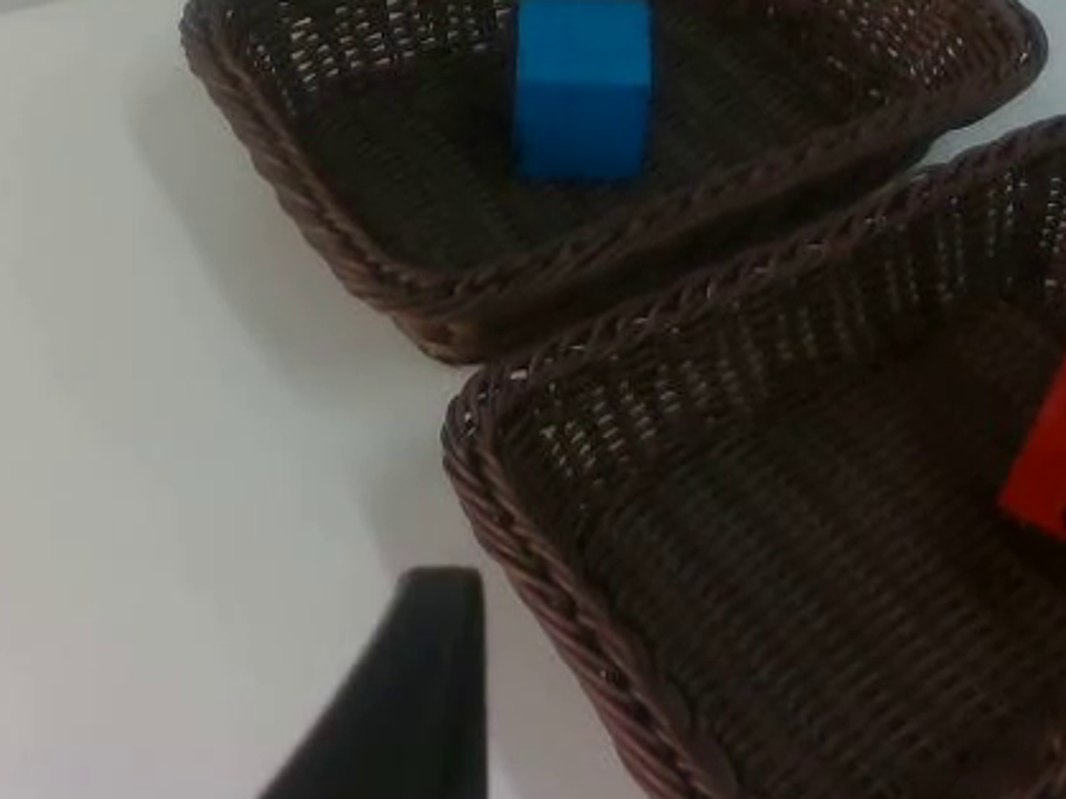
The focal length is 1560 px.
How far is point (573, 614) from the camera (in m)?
0.419
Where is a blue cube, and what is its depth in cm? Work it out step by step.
Location: (581, 44)
Opposite edges: (515, 89), (650, 89)
Size in the image = 650 - 515 = 135 px
Real size ≈ 4.8 cm
Depth = focal length * real size / size in the image = 1560 * 4.8 / 135 = 55.5 cm
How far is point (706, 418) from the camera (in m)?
0.518
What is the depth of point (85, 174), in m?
0.613
